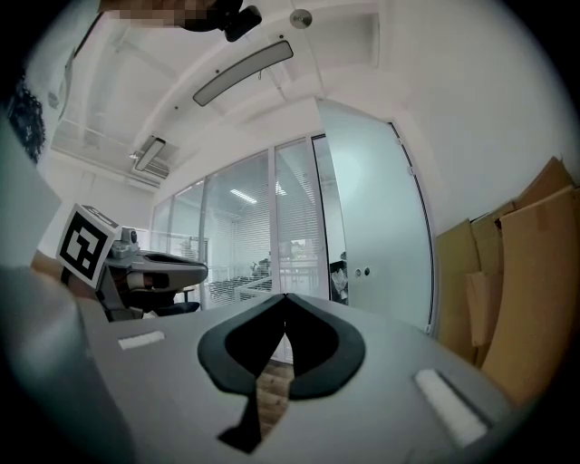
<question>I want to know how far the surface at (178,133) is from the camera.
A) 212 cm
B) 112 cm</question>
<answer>A)</answer>
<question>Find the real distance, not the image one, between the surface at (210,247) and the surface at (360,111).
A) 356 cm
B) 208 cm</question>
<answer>B)</answer>
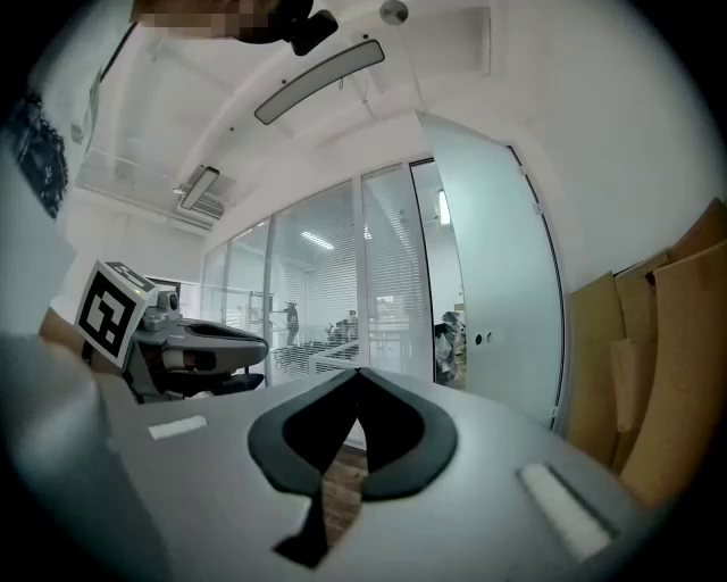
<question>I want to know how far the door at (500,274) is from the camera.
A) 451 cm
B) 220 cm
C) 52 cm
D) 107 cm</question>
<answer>C)</answer>
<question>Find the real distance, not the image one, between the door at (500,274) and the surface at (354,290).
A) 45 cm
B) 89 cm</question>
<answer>B)</answer>
